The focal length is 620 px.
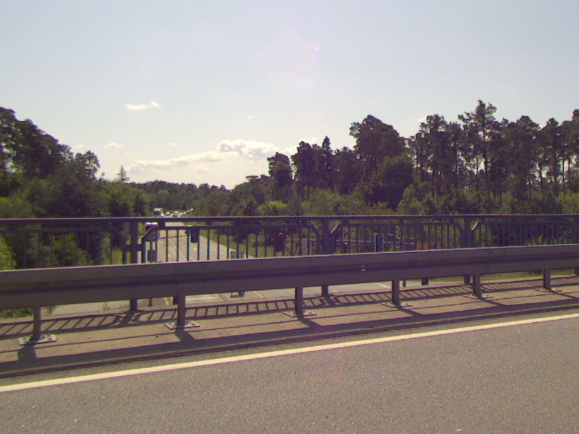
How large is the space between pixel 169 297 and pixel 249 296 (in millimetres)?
1567

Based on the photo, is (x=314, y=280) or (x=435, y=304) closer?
(x=314, y=280)

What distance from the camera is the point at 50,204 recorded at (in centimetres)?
7677

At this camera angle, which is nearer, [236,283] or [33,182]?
[236,283]

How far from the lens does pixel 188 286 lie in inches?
240

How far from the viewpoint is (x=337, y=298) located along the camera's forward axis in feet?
25.4

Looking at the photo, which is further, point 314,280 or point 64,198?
point 64,198

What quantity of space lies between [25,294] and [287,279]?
8.06 feet

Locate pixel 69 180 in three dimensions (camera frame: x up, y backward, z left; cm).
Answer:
(432, -7881, 2696)

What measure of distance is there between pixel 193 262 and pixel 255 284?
0.70m

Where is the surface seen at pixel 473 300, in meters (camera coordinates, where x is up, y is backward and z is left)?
(-0.99, -7.58, -2.27)

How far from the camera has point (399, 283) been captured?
8.84m

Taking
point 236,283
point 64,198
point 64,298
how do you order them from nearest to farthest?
point 64,298, point 236,283, point 64,198

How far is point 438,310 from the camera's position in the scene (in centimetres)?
712

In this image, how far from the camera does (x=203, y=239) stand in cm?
758

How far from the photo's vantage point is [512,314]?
7.09 meters

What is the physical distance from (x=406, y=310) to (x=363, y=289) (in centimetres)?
145

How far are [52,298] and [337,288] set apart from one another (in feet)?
12.9

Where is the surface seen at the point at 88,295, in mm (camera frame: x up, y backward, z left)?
(-665, -5661, 1761)

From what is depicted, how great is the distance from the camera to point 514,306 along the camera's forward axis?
737cm

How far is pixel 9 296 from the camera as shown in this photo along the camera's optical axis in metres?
5.41

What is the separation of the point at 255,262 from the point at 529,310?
11.2 ft

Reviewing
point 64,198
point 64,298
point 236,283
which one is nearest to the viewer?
point 64,298
